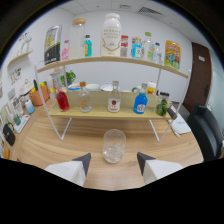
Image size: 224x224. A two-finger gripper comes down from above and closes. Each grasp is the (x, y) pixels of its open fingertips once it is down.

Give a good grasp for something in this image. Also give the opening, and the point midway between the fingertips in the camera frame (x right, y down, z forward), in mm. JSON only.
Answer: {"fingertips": [[100, 141], [128, 143]], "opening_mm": 82, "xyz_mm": [7, 90, 248]}

